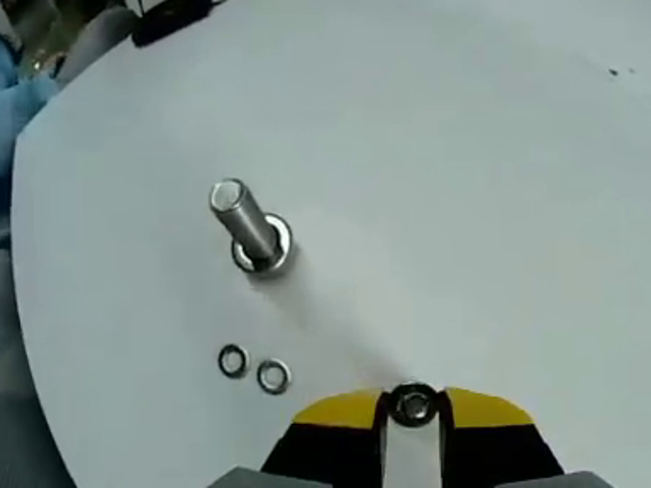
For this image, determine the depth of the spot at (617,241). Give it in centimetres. 17.5
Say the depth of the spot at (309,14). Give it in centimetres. 32.6
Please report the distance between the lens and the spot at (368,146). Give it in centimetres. 23.4
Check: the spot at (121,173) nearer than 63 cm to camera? yes
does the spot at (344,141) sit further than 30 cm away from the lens no
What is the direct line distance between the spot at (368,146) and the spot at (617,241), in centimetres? 18.1
